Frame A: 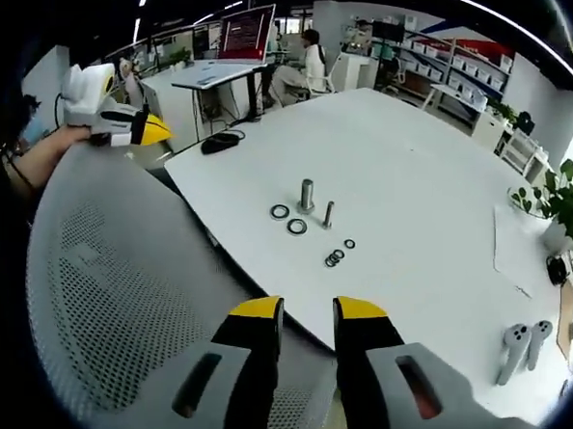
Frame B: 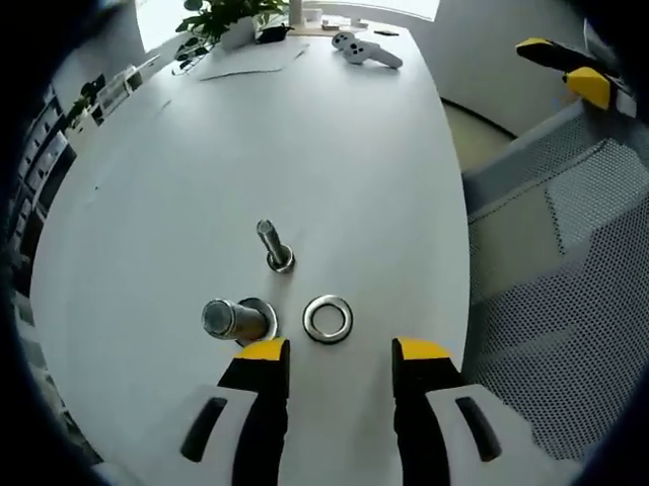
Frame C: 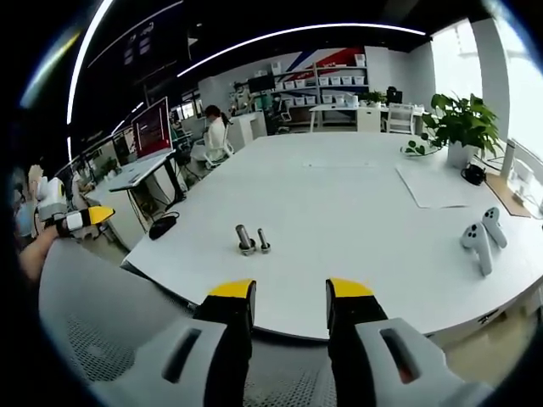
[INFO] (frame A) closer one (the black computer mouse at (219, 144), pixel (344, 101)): The black computer mouse at (219, 144).
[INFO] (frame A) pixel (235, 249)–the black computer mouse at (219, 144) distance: 32.1 cm.
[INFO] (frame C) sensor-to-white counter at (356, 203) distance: 44.7 cm.
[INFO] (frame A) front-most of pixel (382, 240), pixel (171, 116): Pixel (382, 240).
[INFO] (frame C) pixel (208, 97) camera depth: 510.0 cm.
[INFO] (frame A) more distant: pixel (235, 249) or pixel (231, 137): Pixel (231, 137).
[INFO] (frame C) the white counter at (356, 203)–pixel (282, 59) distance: 592.8 cm.
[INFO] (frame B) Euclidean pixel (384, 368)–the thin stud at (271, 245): 11.8 cm.
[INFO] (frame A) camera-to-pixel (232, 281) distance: 31.6 cm.
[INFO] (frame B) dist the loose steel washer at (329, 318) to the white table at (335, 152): 16.7 cm.
